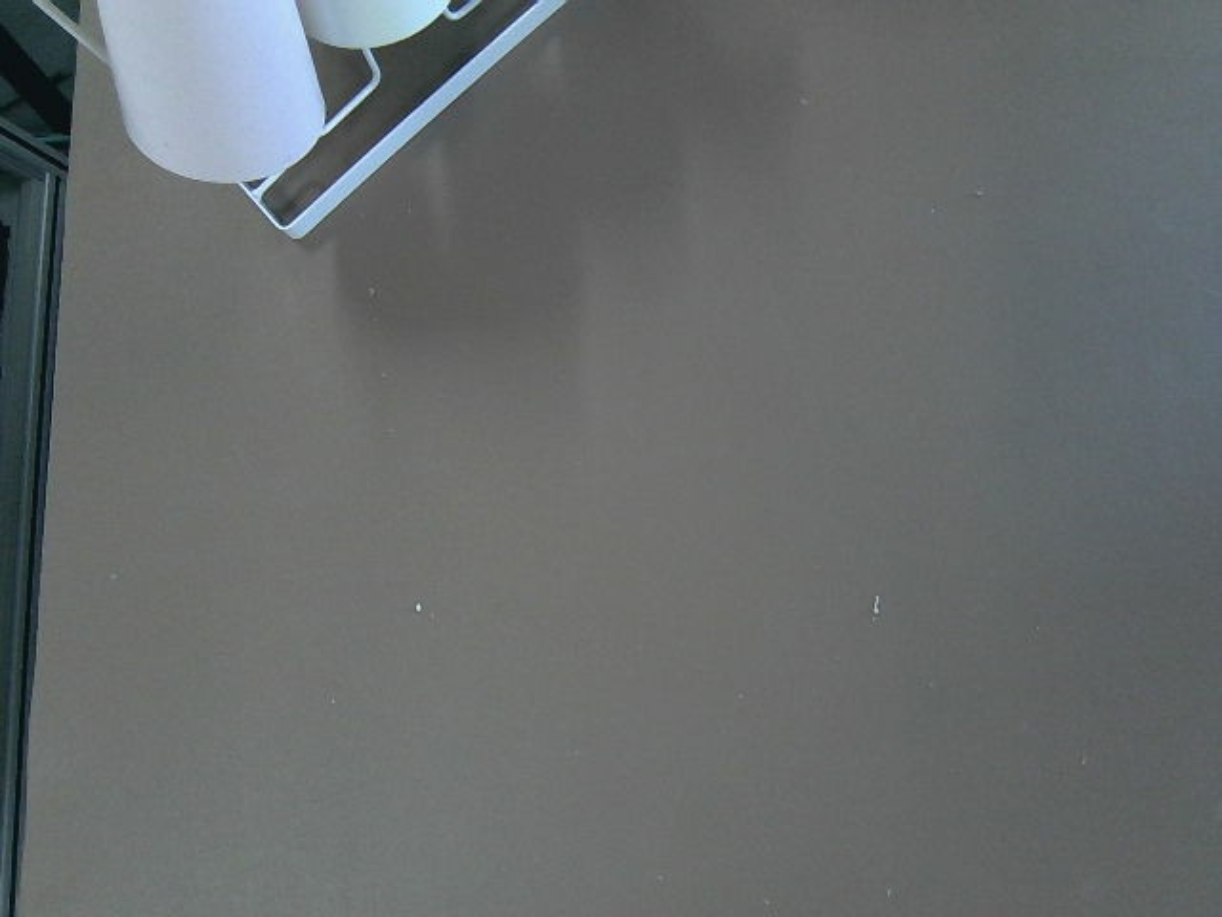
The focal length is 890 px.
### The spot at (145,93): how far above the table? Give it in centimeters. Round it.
12

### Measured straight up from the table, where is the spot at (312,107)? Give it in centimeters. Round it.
8

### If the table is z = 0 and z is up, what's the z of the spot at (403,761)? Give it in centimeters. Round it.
0

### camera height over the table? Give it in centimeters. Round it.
40

